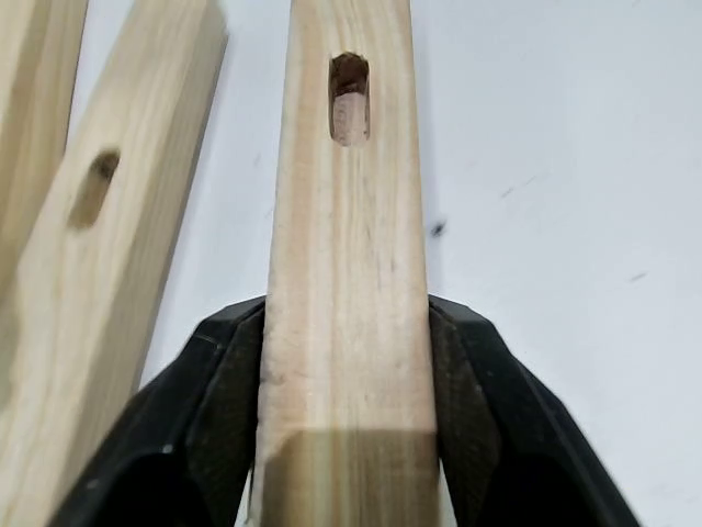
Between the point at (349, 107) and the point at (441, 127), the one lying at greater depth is the point at (441, 127).
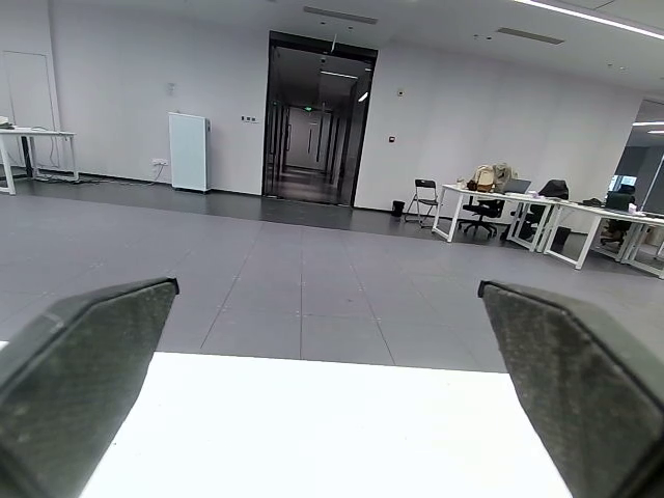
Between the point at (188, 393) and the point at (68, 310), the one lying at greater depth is the point at (188, 393).
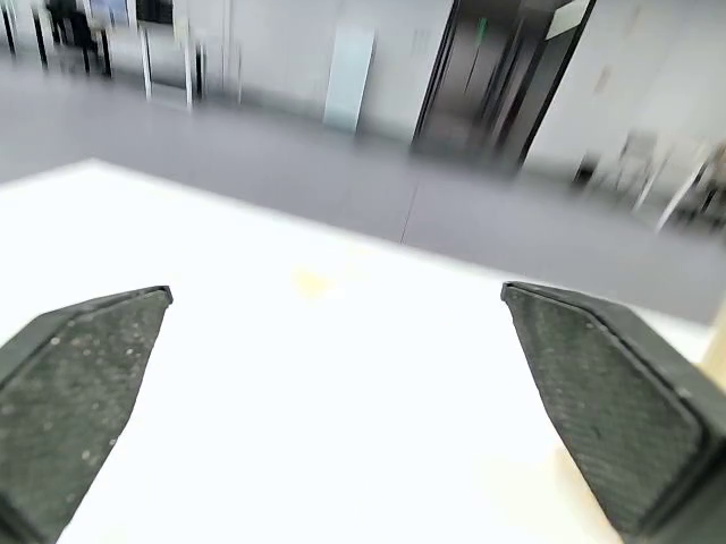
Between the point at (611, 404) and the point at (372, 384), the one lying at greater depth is the point at (372, 384).
